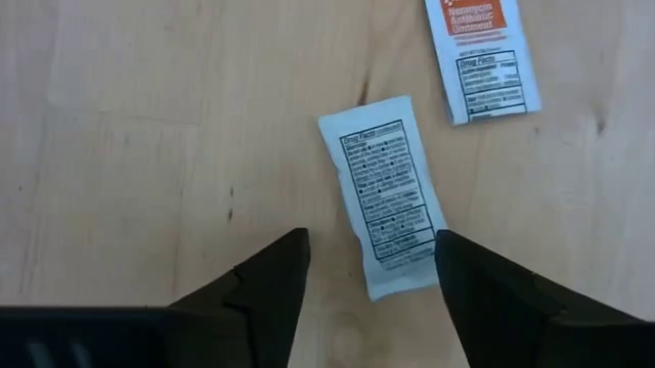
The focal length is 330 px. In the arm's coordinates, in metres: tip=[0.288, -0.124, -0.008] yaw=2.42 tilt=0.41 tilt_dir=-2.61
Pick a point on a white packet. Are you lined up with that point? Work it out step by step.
White packet: at (388, 194)
Spot straight below the gripper: (360, 244)
Gap right in the picture ≈ 0.009 m
Gap up in the picture ≈ 0.016 m
Picture right, in the arm's axes = (cos(yaw), sin(yaw)) = (cos(2.42), sin(2.42)) = (-0.751, 0.661)
Picture up, in the arm's axes = (-sin(yaw), cos(yaw)) = (-0.661, -0.751)
Move = gap right · picture right + gap up · picture up = 0.009 · (-0.751, 0.661) + 0.016 · (-0.661, -0.751) = (-0.017, -0.006) m
Goal = tip + move = (0.288, -0.124) + (-0.017, -0.006) = (0.271, -0.130) m
Distance to move = √((-0.017)² + (-0.006)²) = 0.018 m
Lined up (within 0.02 m)? 0.018 < 0.02, so yes
